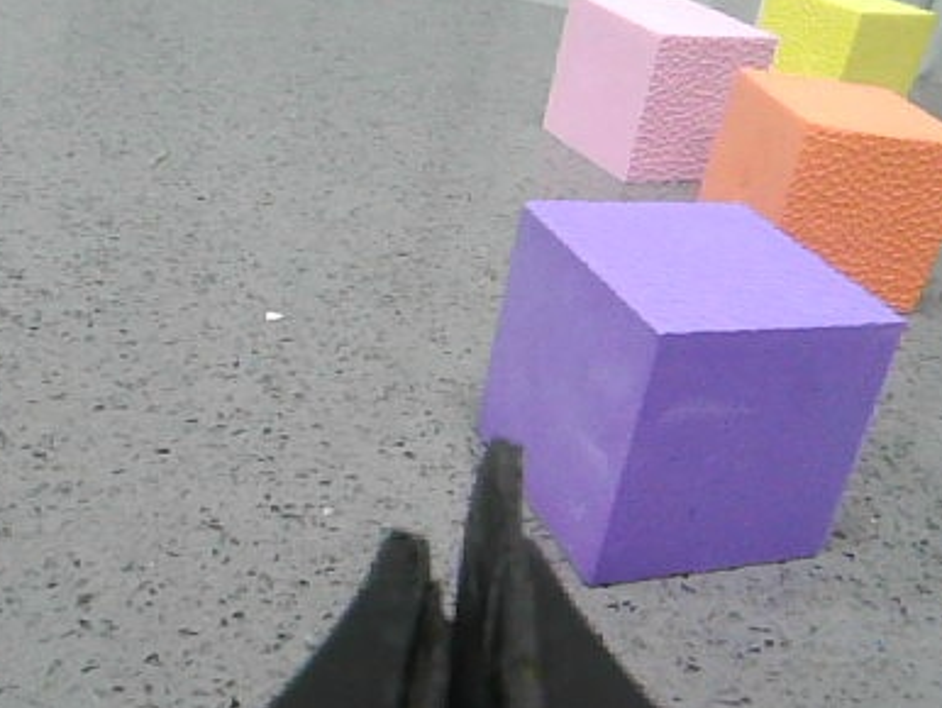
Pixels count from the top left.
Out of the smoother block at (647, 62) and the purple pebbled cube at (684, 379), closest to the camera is the purple pebbled cube.
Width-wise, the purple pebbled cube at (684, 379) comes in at 8.1cm.
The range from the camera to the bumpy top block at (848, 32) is 56.4cm.
